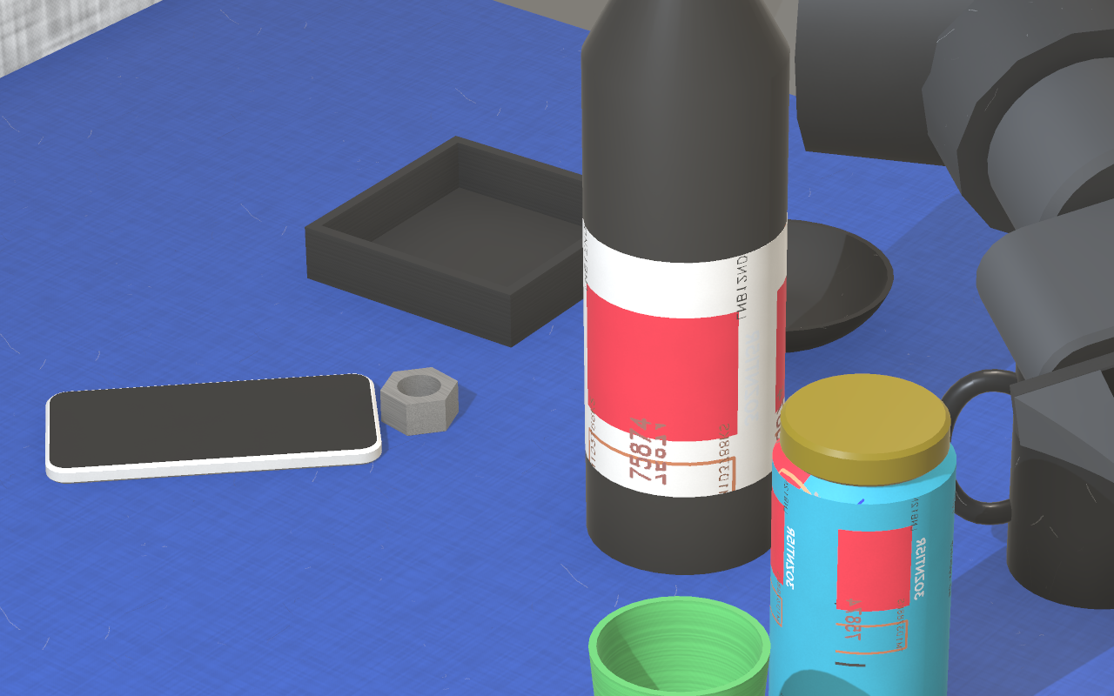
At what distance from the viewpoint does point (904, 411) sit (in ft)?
5.207

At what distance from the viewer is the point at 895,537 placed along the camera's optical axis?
5.162 ft

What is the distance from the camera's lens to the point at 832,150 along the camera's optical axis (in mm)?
1302

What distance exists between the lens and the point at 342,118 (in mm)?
2169

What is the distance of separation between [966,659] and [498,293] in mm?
346

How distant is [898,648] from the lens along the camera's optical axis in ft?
5.248

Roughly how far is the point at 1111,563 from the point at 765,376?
169mm

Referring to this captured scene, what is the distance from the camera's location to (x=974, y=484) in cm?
182.7

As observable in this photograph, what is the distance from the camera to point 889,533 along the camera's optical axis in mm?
1572

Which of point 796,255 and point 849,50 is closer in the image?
point 849,50

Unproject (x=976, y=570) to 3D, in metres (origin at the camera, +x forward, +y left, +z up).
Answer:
(1.764, -0.184, -0.098)

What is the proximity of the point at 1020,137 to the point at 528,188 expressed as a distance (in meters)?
0.853

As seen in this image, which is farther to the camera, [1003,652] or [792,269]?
[792,269]

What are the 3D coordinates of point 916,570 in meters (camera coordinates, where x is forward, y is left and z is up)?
(1.585, -0.142, -0.088)

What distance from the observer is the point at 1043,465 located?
1.714m

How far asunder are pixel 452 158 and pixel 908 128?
819 millimetres

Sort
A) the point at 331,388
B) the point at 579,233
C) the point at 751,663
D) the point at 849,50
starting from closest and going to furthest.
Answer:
the point at 849,50 < the point at 751,663 < the point at 331,388 < the point at 579,233
